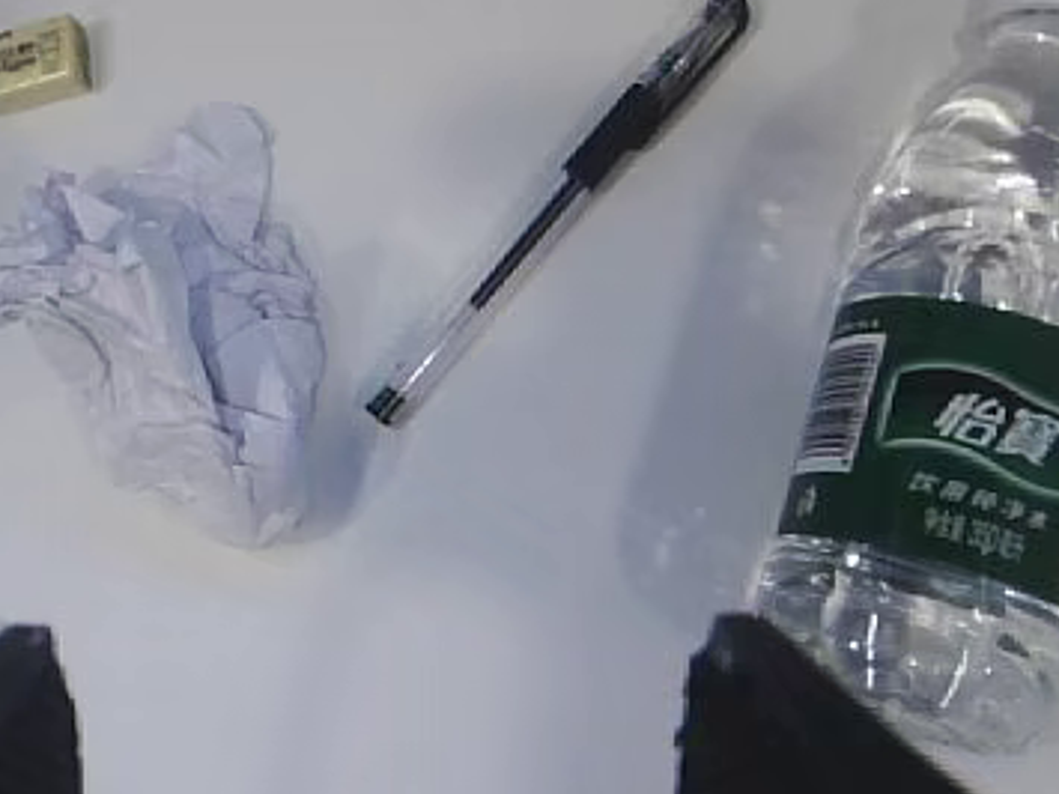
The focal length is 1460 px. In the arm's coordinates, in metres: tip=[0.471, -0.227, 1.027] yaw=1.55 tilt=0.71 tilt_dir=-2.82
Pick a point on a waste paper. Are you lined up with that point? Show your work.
Waste paper: pixel (168, 323)
Spot straight below the gripper: (633, 693)
Offset right in the picture ≈ -0.100 m
Offset up in the picture ≈ 0.087 m
Picture right, in the arm's axes = (cos(yaw), sin(yaw)) = (cos(1.55), sin(1.55)) = (0.021, 1.000)
Picture up, in the arm's axes = (-sin(yaw), cos(yaw)) = (-1.000, 0.021)
Move = offset right × picture right + offset up × picture up = -0.100 × (0.021, 1.000) + 0.087 × (-1.000, 0.021) = (-0.089, -0.098) m
New position = tip + move = (0.471, -0.227) + (-0.089, -0.098) = (0.382, -0.325) m
Length of the move = √((-0.089)² + (-0.098)²) = 0.132 m
Lined up (within 0.02 m)? 0.132 ≥ 0.02, so no
